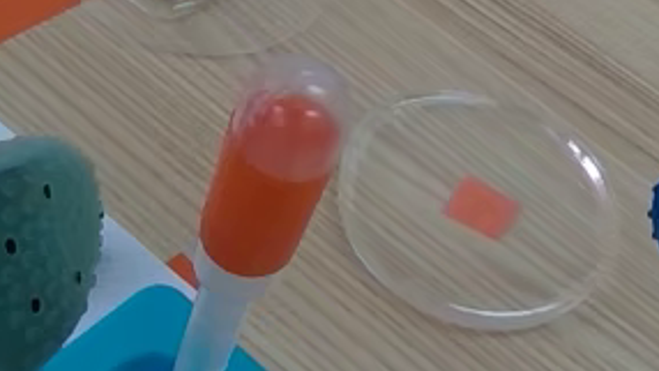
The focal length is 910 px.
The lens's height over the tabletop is 22.7 cm.
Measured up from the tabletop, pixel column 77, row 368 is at 7.2 cm.
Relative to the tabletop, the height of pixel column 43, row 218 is 13.0 cm.
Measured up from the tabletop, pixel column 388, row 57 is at 0.0 cm.
